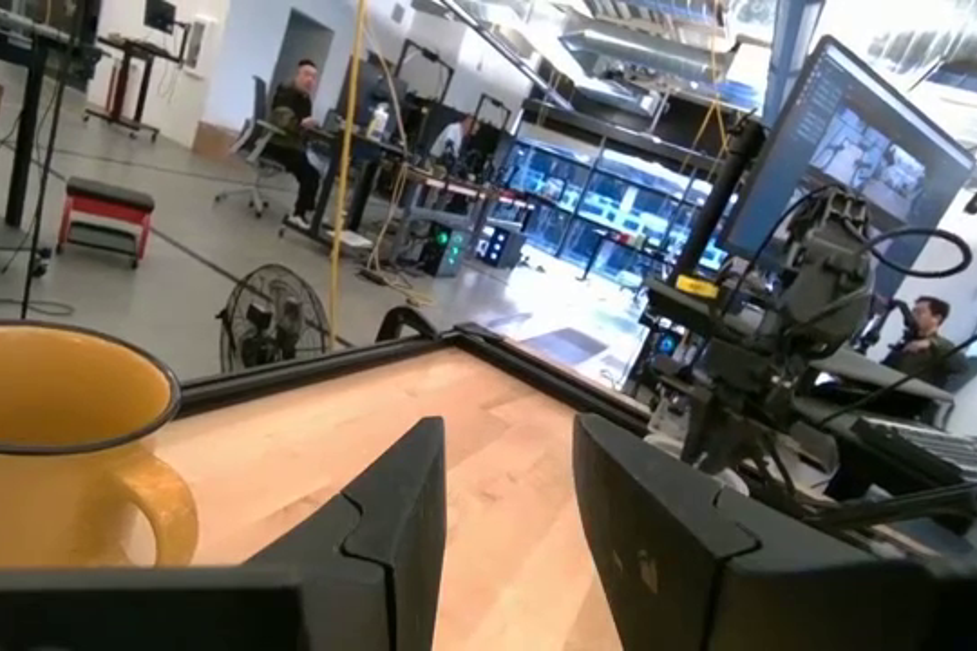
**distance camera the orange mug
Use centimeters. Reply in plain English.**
As far as I can tell, the orange mug is 27.1 centimetres from the camera.

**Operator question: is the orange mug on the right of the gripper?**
No

